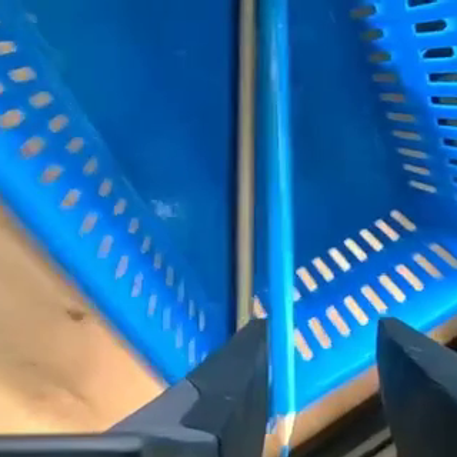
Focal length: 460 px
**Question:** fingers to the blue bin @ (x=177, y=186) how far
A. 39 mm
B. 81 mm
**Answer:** B

